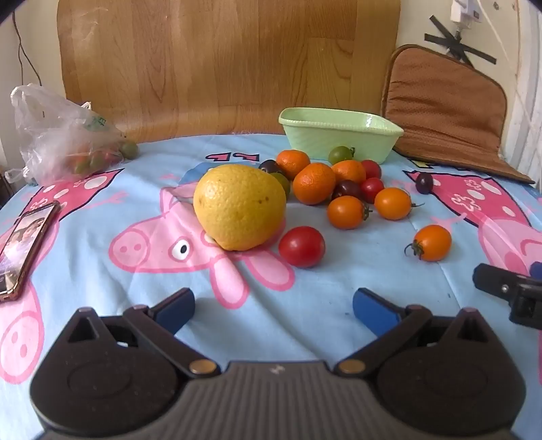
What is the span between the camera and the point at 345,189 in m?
0.213

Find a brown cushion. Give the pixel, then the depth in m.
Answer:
(447, 112), 0.411 m

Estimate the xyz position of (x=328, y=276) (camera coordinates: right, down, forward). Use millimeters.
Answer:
(34, 29, 163)

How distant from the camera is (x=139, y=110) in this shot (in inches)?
17.63

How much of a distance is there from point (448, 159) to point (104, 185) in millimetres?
521

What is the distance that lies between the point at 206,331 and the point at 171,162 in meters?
0.273

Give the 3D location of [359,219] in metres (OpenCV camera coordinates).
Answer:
(0.066, -0.010, 0.193)

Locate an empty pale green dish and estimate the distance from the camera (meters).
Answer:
(339, 134), 0.289 meters

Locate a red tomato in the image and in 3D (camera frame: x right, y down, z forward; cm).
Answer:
(301, 246), at (1.5, 0.9, 15.7)

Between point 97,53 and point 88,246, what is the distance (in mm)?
495

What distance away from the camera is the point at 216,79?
16.34 inches

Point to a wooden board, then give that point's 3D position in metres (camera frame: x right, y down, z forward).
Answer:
(224, 64), at (-0.101, -0.320, 0.396)

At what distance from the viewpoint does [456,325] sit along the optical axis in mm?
70

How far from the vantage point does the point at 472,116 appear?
40.4cm

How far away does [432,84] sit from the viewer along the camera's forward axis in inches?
14.95

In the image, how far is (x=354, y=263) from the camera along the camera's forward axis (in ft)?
0.563

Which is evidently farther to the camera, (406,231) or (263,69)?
(263,69)

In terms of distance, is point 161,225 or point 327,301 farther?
point 161,225

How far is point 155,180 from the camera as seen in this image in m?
0.276

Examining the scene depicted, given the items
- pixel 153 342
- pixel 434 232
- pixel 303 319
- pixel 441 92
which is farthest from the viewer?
pixel 441 92

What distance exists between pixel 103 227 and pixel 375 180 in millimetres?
268

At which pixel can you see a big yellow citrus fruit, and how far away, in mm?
[240, 207], 150 mm

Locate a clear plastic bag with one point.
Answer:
(58, 135)
